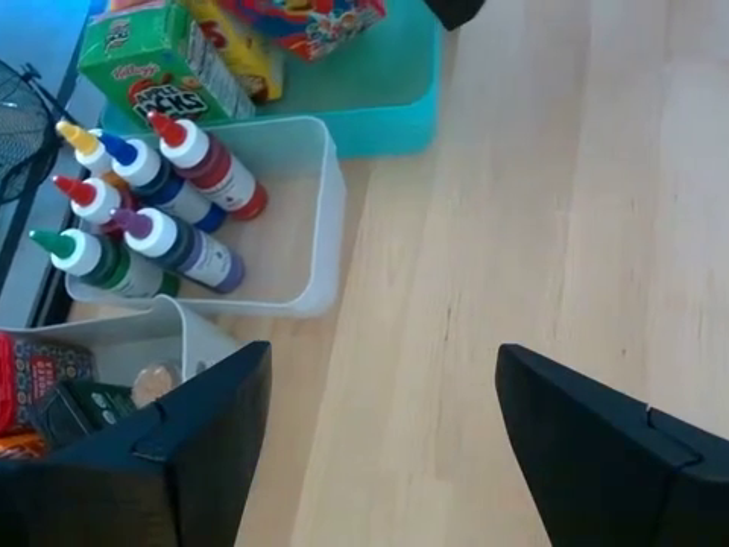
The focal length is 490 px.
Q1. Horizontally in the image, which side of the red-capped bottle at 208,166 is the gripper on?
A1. right

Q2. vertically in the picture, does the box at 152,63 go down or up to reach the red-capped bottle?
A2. down

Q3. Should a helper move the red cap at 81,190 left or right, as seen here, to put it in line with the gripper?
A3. right

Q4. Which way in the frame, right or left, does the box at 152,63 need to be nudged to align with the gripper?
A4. right

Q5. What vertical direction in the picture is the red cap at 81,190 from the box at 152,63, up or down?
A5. down

